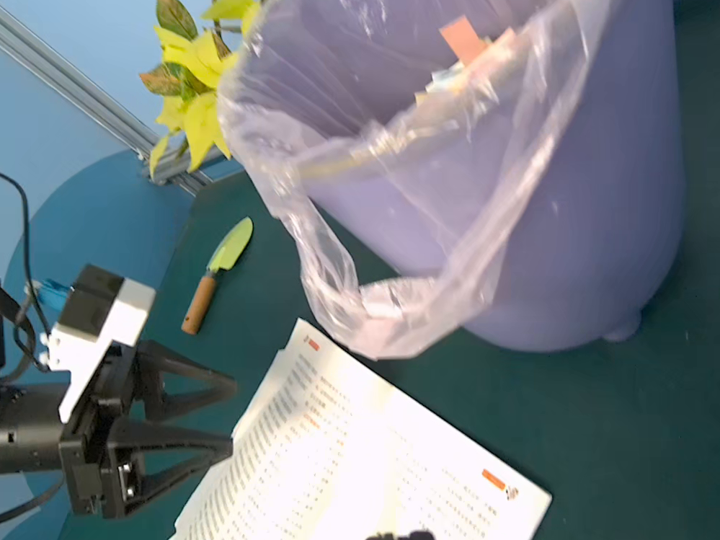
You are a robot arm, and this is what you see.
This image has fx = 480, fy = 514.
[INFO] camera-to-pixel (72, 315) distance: 0.33 metres.
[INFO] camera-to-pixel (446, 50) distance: 0.40 metres.
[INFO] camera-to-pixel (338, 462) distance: 0.45 metres.
